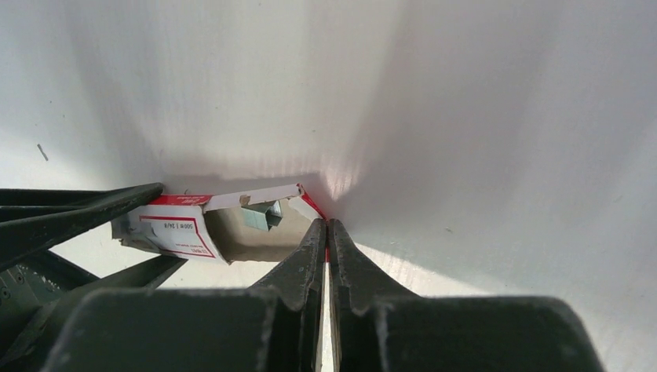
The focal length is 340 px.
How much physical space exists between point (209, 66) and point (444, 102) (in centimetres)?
10.1

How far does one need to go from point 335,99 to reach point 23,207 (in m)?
0.152

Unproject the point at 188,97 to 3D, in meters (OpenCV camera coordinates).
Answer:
(-0.066, -0.042, 0.160)

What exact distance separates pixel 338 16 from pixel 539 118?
0.073m

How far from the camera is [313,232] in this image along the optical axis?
0.122 m

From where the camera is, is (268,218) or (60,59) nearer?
(268,218)

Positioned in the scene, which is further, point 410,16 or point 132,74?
point 132,74

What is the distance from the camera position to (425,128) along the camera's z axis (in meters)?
0.117

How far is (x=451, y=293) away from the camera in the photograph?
13.7 centimetres

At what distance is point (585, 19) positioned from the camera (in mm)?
88

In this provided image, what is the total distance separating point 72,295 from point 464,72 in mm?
218

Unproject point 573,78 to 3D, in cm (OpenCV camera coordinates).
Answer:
(6.9, -3.1, 9.4)

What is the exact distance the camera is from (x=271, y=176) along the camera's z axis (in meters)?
0.154

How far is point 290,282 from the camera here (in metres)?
0.080

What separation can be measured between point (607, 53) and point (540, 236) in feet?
0.191

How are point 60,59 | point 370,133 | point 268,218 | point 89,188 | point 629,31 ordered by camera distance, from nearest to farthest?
point 629,31, point 370,133, point 268,218, point 60,59, point 89,188

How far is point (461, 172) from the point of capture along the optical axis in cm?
11.7

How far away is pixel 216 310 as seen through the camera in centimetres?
3.3

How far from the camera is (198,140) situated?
6.58 inches

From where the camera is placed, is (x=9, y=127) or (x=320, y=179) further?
(x=9, y=127)

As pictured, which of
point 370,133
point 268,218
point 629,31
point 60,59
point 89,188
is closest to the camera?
point 629,31

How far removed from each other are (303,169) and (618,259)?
0.115 meters

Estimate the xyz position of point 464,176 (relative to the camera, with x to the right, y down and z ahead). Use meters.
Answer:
(0.048, -0.003, 0.118)
